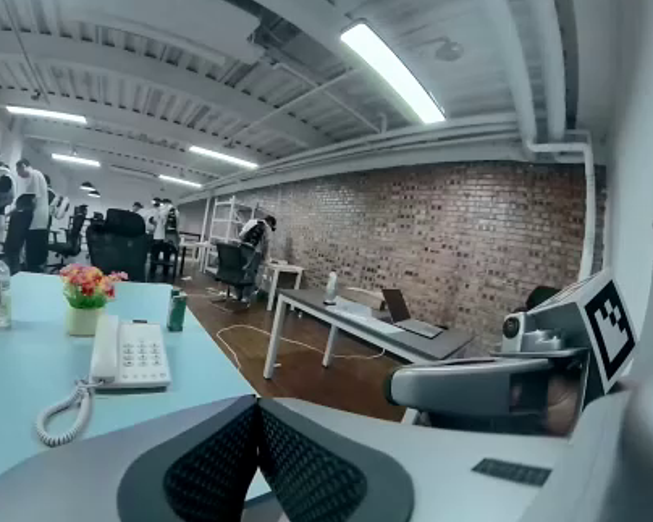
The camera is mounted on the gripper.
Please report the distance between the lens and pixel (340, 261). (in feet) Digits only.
12.2
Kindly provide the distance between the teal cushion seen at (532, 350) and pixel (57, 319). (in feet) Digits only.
can't see any teal cushion
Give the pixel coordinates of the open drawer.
no open drawer visible
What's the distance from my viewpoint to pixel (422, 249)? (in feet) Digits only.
9.7
